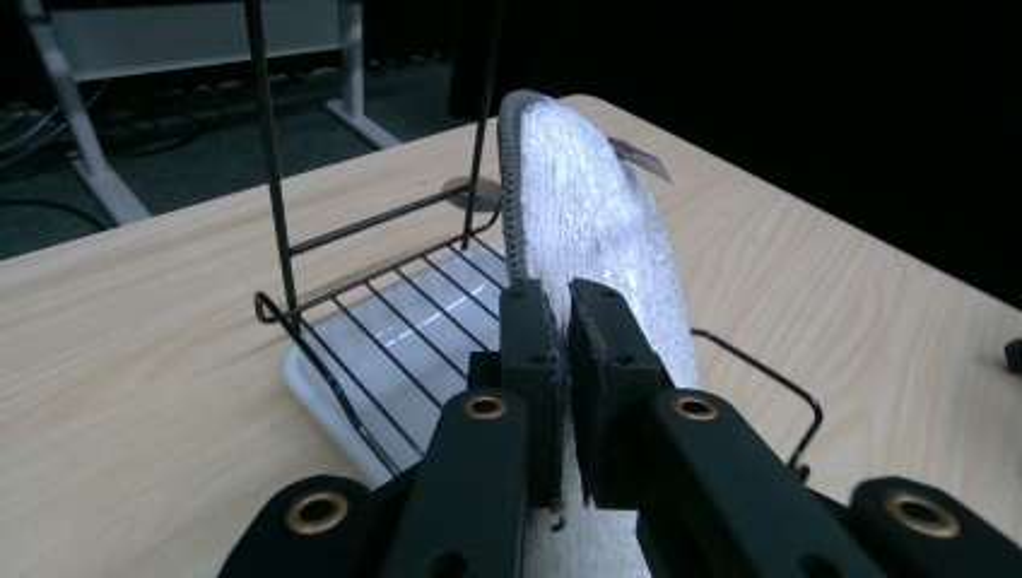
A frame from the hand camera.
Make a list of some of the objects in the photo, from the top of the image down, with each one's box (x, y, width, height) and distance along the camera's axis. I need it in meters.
1. black wire rack: [246, 0, 578, 482]; 0.258 m
2. white table frame: [19, 0, 381, 224]; 1.159 m
3. white plastic tray: [282, 248, 224, 236]; 0.257 m

